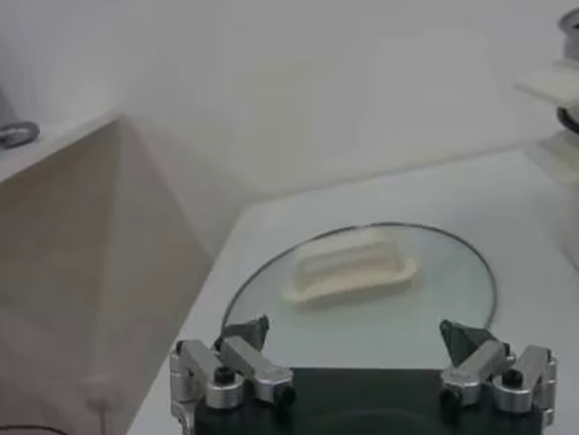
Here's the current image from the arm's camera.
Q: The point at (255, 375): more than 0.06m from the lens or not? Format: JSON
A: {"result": true}
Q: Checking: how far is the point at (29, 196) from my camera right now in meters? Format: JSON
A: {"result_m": 0.814}
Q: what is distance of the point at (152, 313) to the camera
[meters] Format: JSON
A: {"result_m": 0.892}
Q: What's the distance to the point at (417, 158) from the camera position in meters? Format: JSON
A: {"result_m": 0.670}
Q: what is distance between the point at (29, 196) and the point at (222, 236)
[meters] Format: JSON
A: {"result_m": 0.342}
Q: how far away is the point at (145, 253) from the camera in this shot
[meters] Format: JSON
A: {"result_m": 0.831}
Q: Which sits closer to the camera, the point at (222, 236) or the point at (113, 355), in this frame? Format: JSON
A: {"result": "point at (222, 236)"}
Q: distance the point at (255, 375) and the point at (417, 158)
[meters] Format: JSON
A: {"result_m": 0.579}
